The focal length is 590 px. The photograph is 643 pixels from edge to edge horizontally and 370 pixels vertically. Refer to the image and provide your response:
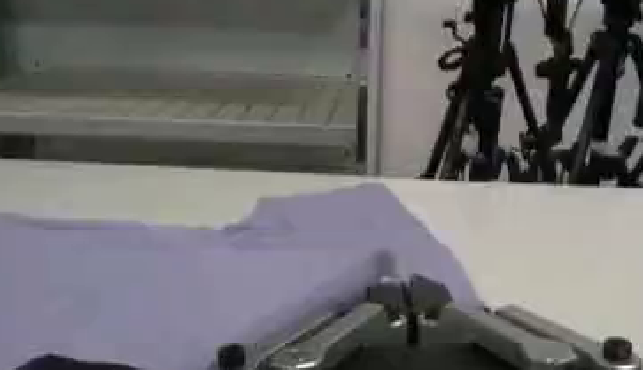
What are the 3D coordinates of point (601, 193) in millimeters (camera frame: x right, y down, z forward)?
(344, 11, 687)

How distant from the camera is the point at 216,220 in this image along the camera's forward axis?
642mm

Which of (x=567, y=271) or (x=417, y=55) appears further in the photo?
(x=417, y=55)

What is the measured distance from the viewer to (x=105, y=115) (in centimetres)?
121.3

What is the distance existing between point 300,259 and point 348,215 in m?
0.104

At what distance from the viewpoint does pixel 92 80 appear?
144.8 cm

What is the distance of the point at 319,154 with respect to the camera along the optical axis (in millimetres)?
1483

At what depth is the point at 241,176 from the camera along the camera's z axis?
2.469 feet

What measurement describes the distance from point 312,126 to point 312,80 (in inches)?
13.91

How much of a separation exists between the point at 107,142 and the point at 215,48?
1.199 ft

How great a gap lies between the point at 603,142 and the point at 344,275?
0.946m

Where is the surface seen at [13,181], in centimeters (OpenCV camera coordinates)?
(-36.6, -0.5, 74.7)

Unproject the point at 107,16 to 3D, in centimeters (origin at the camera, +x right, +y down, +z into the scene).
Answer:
(-52.0, -41.3, 149.3)

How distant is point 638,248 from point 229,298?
15.96 inches

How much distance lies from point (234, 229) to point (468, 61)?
0.713 metres

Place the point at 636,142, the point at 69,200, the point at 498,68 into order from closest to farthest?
the point at 69,200, the point at 498,68, the point at 636,142

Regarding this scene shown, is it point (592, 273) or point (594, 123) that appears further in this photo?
point (594, 123)

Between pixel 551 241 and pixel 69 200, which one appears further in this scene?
pixel 69 200

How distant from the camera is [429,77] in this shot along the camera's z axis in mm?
1486

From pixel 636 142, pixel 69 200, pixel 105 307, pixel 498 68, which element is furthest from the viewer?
pixel 636 142

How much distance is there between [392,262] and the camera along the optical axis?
0.502 metres

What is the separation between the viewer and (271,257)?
562mm

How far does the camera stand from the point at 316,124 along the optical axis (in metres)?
1.169
